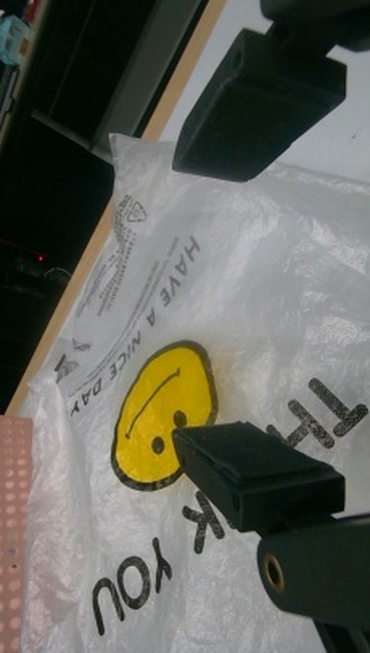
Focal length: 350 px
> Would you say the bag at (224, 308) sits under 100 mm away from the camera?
No.
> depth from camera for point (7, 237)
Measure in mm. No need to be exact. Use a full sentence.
Seen from the camera, point (7, 237) lies at a depth of 1855 mm.
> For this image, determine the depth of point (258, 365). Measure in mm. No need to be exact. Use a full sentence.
Point (258, 365) has a depth from the camera of 213 mm.
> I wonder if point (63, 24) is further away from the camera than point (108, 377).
Yes.
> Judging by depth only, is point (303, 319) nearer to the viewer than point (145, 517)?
Yes.
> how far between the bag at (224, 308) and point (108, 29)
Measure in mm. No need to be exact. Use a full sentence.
A straight line from the bag at (224, 308) to point (108, 29) would be 1582 mm long.
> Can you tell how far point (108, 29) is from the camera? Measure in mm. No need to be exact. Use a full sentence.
The camera sees point (108, 29) at a depth of 1321 mm.
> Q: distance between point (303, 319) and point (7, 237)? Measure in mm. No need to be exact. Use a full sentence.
The estimated distance from point (7, 237) to point (303, 319) is 2001 mm.
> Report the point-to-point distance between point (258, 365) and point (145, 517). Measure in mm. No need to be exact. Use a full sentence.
Taking depth into account, point (258, 365) and point (145, 517) are 151 mm apart.
